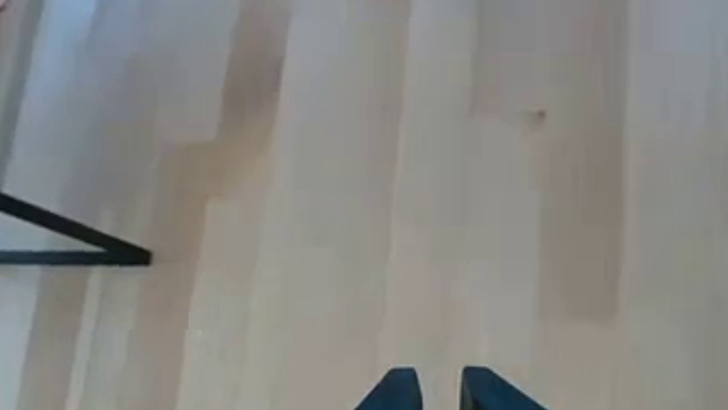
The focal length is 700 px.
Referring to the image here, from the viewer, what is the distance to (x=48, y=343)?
521 mm

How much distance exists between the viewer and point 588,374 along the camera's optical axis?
384 mm

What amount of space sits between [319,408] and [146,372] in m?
0.14

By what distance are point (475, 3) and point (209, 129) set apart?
21.1cm

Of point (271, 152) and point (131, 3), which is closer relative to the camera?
point (271, 152)

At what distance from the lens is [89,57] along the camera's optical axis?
59.8 cm

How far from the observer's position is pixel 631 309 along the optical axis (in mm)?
388

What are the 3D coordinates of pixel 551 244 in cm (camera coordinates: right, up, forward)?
(11.1, -2.4, 41.5)

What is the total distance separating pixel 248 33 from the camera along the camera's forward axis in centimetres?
54.6

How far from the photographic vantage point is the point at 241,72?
537 mm

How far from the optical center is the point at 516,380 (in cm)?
39.6

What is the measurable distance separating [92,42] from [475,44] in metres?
0.33

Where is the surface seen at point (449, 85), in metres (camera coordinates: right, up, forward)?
(0.056, 0.077, 0.472)

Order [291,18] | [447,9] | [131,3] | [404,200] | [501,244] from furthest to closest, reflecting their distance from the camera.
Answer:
[131,3] → [291,18] → [447,9] → [404,200] → [501,244]

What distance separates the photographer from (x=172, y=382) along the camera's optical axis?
47.3 cm

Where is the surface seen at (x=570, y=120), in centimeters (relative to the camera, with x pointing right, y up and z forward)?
(12.7, 5.1, 43.6)

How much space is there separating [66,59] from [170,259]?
0.722ft

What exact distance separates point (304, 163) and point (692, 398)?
0.931ft

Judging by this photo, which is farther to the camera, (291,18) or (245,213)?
(291,18)

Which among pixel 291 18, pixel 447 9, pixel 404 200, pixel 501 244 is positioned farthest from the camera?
pixel 291 18

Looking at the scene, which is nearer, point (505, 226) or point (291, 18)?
point (505, 226)

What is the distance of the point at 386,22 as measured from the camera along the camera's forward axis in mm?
506

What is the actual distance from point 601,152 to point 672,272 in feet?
0.27
